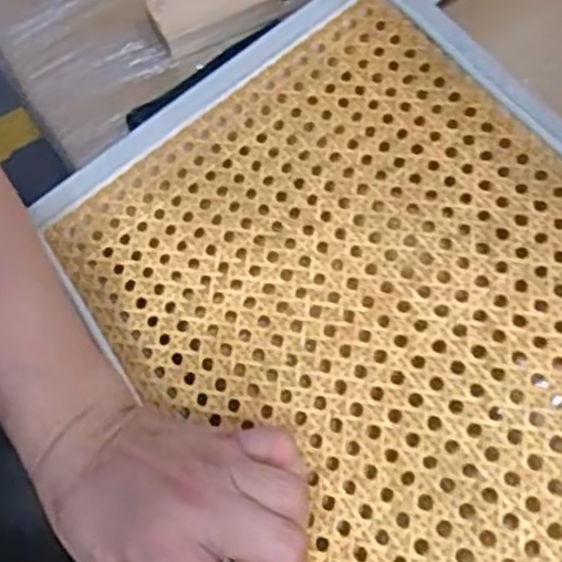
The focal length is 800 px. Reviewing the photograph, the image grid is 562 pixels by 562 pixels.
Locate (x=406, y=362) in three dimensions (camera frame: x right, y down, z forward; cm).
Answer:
(6.5, 4.2, 43.1)

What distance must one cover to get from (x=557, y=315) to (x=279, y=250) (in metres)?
0.154

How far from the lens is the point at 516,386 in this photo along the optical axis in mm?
413

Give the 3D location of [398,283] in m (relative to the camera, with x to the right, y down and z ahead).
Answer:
(0.064, 0.001, 0.448)

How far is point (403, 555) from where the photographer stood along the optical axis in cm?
39.8

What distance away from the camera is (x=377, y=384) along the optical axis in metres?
0.430

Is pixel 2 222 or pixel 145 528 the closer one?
pixel 145 528

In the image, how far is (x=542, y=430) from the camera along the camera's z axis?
40.0 centimetres

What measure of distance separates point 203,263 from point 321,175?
89 mm

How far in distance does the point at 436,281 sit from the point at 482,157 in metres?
0.083

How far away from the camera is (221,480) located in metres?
0.387

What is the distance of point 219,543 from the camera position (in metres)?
0.377

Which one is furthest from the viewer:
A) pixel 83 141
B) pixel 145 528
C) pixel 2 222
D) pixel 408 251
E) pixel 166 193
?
pixel 83 141

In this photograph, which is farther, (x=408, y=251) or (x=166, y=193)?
(x=166, y=193)

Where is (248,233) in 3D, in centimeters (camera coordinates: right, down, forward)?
(-2.0, -2.9, 48.2)

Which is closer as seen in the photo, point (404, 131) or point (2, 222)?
point (2, 222)

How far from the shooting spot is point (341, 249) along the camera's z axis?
1.521 ft

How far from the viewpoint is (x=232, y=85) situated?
526mm

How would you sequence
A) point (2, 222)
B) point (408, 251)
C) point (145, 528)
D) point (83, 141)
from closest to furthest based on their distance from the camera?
1. point (145, 528)
2. point (2, 222)
3. point (408, 251)
4. point (83, 141)

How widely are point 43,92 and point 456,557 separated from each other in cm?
43.9

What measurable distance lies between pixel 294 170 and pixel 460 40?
136mm

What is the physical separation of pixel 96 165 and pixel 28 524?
89.8 cm

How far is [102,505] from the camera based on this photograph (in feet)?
1.265
